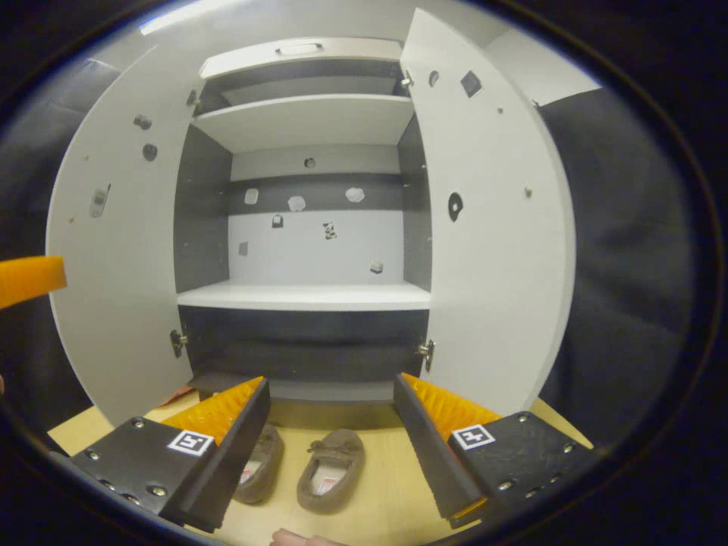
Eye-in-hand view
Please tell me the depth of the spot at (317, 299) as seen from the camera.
411 millimetres

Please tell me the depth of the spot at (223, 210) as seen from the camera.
574 millimetres

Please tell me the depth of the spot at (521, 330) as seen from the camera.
171 millimetres

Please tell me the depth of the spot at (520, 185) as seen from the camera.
164 millimetres

